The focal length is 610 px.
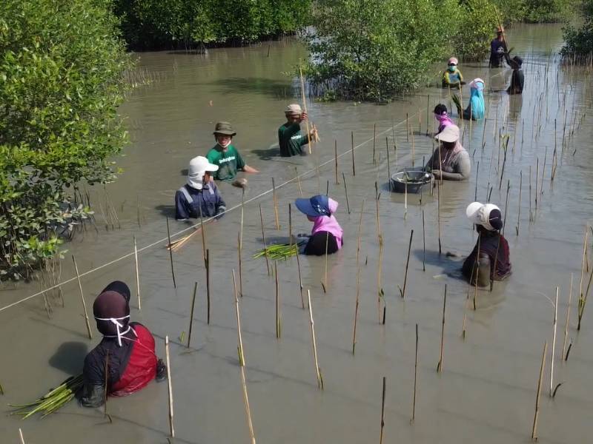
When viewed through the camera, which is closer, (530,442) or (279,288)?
(530,442)

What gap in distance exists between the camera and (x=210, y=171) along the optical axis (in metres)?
7.59

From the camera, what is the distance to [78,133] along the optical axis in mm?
6246

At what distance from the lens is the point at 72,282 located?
20.5 feet

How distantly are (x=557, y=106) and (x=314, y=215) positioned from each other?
9342mm

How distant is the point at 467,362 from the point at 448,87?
11890 millimetres

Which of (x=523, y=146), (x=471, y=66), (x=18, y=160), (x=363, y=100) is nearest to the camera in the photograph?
(x=18, y=160)

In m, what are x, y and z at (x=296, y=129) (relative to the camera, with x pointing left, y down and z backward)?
(0.01, -1.55, -10.20)

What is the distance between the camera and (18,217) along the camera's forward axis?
6.13 metres

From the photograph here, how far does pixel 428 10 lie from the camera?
49.6ft

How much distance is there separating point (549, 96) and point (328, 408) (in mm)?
12627

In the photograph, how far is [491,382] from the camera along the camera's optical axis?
4484 millimetres

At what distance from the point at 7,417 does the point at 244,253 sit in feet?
10.1

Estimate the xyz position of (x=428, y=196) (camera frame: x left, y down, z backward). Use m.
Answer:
(-1.82, -0.35, -8.37)

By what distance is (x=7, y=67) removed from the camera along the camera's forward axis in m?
5.75

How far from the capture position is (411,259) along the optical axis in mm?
6480

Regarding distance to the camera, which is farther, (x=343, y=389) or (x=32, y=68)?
(x=32, y=68)

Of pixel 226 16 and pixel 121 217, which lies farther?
pixel 226 16

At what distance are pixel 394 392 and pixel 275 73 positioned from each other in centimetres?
1697

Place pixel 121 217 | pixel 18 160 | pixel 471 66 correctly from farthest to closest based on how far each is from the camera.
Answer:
1. pixel 471 66
2. pixel 121 217
3. pixel 18 160

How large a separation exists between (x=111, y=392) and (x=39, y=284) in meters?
2.24

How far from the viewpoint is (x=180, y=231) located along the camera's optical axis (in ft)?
24.4

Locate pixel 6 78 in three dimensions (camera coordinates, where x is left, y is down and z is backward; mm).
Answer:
(2743, -1356, -5727)
